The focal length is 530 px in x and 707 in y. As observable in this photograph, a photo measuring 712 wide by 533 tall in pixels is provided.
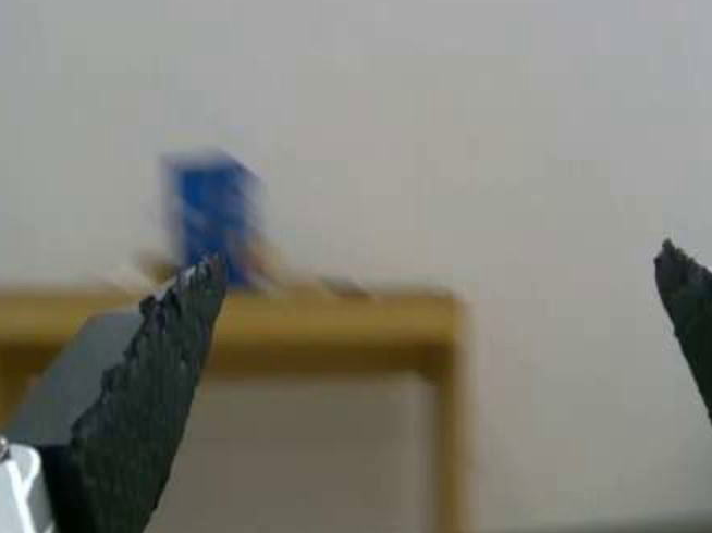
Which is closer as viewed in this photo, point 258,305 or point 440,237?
point 258,305

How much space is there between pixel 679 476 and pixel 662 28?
1.43 meters

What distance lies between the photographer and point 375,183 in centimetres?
205.0

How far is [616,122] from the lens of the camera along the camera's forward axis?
7.109 ft

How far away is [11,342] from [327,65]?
3.819 feet

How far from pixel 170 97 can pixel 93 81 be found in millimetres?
228

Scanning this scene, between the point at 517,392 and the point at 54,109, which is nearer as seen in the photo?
the point at 54,109

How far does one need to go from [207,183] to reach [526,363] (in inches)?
51.78

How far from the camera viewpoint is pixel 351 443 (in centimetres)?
208.6

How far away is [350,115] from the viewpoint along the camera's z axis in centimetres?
200.8

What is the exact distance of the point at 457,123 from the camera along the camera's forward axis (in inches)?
82.07

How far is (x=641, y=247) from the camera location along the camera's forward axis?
2.18 meters

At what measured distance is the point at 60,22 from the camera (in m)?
1.74

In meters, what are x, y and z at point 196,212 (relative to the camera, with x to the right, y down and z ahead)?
(-0.485, -0.124, 1.701)

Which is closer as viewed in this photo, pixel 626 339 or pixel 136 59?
pixel 136 59

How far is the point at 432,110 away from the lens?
6.779ft

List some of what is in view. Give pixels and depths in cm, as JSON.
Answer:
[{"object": "wooden table", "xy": [236, 318], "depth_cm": 165.4}, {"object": "blurred blue box", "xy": [210, 212], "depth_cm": 170.3}]

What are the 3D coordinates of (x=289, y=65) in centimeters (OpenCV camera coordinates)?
(-22.8, -53.2, 192.1)
